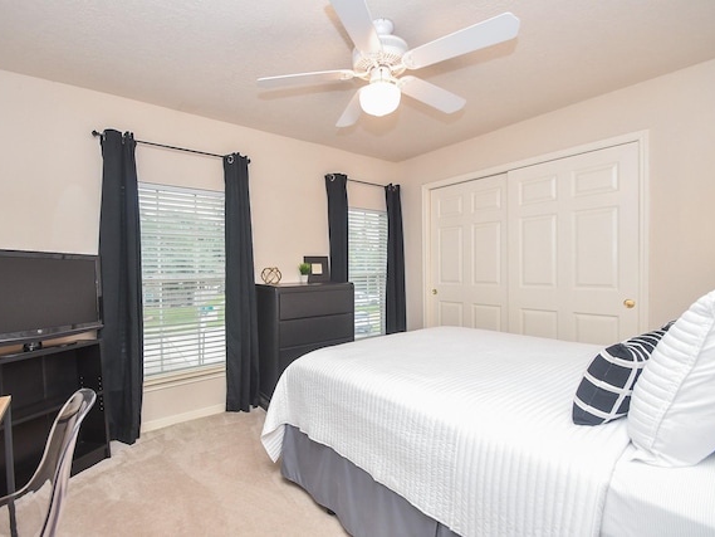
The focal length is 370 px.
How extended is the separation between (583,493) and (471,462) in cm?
31

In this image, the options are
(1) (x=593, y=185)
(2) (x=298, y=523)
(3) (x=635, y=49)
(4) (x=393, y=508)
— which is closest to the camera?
(4) (x=393, y=508)

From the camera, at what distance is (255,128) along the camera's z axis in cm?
333

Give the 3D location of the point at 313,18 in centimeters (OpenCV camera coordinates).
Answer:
(-22, -126, 184)

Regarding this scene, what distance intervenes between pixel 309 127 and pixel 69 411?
2787 mm

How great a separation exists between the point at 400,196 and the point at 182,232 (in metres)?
2.50

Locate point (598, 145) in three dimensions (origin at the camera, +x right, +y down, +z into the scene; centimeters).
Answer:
(186, -95, 289)

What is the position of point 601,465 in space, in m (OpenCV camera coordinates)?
(0.64, 0.52, 0.98)

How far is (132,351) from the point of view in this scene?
100.0 inches

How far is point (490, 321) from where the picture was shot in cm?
365

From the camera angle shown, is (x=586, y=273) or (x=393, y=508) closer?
(x=393, y=508)

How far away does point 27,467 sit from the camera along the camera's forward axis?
2.12m

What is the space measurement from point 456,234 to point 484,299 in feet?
2.47

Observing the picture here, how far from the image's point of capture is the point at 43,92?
7.76 ft

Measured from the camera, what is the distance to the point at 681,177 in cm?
256

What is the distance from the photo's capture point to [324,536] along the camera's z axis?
5.44ft

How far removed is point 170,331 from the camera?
2.91 m

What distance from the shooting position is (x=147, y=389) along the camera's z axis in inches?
109

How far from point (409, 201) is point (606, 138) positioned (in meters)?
2.01

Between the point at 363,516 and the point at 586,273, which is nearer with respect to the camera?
the point at 363,516

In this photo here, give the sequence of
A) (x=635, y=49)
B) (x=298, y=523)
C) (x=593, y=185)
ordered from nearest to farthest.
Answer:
(x=298, y=523) → (x=635, y=49) → (x=593, y=185)

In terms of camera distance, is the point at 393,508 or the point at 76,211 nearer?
the point at 393,508

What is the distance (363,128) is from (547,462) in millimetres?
3031
